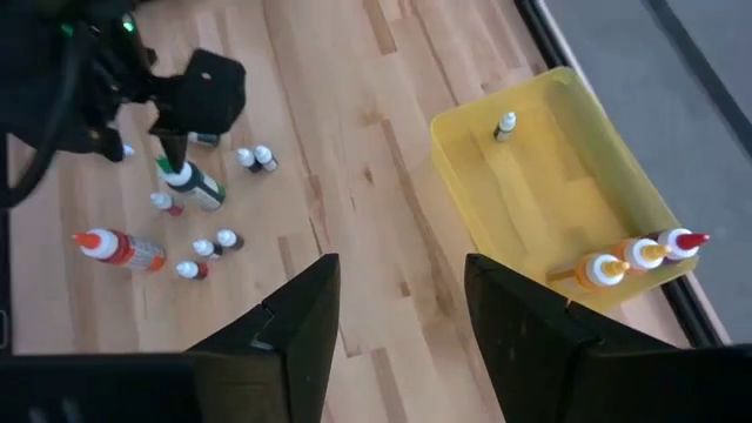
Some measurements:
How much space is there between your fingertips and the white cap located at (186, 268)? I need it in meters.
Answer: around 0.372 m
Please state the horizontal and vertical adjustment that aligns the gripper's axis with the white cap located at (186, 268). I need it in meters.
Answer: left 0.213 m, down 0.149 m
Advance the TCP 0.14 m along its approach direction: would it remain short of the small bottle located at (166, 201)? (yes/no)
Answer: yes
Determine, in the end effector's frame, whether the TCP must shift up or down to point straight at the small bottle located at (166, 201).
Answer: down
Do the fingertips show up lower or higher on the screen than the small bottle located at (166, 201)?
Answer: lower
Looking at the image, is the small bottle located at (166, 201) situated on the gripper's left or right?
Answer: left
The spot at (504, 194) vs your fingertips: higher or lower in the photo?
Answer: higher
